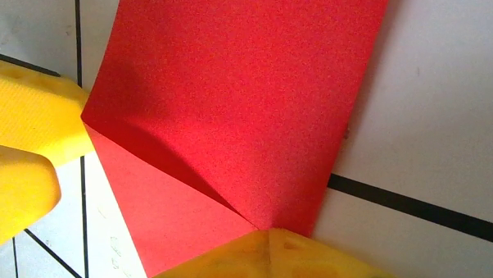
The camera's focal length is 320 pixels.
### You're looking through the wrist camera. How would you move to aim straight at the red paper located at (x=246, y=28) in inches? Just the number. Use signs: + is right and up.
(-0.2, 2.3)

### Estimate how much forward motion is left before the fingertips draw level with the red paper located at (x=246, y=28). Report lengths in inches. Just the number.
0.9

